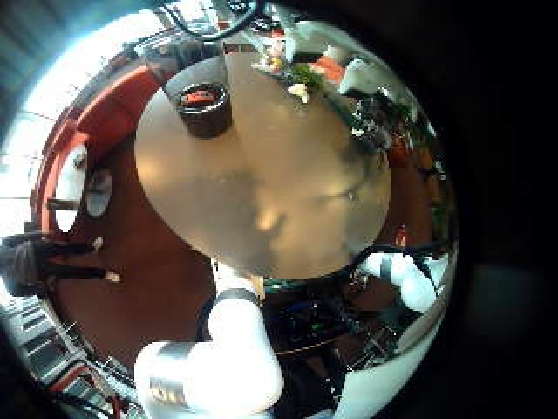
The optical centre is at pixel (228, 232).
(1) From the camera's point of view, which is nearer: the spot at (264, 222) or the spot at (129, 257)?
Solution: the spot at (264, 222)
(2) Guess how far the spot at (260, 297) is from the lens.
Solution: 0.352m
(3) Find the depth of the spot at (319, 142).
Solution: 0.250m
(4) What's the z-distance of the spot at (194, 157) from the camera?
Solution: 0.282m
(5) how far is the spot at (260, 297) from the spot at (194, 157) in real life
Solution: 0.416m
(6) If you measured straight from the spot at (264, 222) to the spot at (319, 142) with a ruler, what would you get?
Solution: 0.271m
